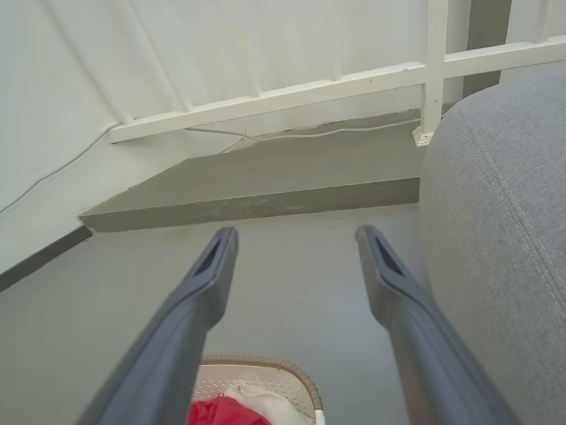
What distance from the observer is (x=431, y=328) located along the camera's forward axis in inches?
2.68

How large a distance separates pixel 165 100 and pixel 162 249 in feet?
1.474

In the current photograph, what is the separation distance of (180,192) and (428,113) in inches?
26.18

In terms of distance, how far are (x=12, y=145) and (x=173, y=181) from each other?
0.396 metres

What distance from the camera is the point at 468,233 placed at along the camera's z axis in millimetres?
265

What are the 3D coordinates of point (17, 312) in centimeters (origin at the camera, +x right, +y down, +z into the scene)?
(-68.4, 25.9, 76.5)

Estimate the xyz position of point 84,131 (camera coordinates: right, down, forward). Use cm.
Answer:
(-54.2, -22.0, 81.9)

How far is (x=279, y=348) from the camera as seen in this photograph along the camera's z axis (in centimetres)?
51.6

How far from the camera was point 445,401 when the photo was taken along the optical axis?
0.055 meters

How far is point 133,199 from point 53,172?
21.2cm

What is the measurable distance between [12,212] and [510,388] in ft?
3.527

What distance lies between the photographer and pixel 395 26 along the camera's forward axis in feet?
2.547

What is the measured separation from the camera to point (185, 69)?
0.898 meters

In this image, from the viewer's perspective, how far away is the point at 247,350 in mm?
527

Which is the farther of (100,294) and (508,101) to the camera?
(100,294)

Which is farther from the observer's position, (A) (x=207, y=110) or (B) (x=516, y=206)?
(A) (x=207, y=110)

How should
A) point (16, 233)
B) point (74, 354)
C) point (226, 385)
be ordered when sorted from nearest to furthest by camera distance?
point (226, 385) < point (74, 354) < point (16, 233)

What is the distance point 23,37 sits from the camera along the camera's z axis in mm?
667

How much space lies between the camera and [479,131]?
305 millimetres

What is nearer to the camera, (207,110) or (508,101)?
(508,101)

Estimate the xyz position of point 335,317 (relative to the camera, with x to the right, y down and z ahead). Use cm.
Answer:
(9.3, 18.5, 53.0)

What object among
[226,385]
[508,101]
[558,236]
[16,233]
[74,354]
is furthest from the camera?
[16,233]

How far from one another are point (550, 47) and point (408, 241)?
0.463 metres
